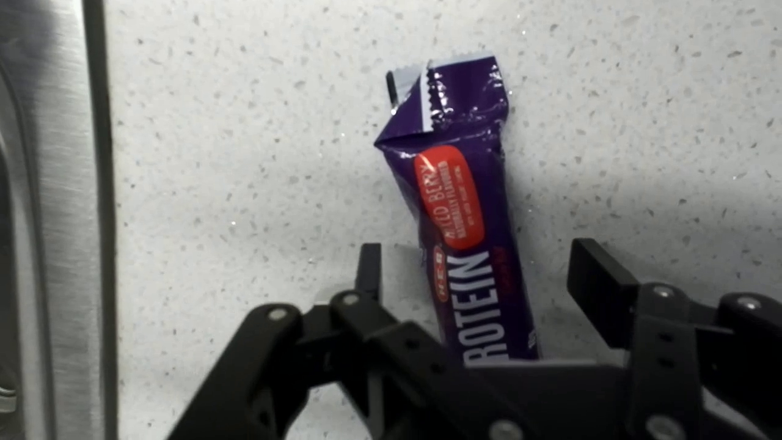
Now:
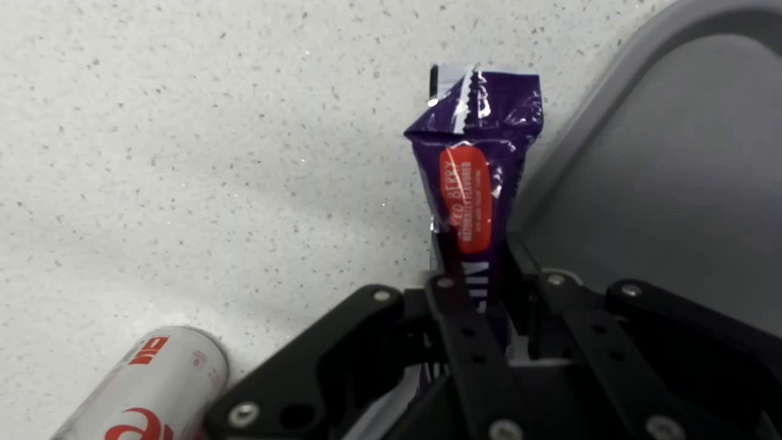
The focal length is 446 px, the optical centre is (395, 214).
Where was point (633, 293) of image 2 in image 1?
on the gripper
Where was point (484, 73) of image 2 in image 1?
moved
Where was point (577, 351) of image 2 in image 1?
on the gripper
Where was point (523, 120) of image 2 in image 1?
moved
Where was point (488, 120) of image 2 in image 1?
moved
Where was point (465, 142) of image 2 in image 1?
moved
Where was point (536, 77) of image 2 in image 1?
moved
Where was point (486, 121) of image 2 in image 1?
moved
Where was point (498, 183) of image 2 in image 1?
moved
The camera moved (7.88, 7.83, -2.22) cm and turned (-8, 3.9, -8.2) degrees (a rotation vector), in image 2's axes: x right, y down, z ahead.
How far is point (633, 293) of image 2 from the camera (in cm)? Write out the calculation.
Same point in image 1: it moves with the camera, so can't triangulate
Depth ≈ 11.8 cm
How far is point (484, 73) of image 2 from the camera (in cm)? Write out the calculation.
Same point in image 1: it moved, so can't triangulate
Depth ≈ 13.9 cm
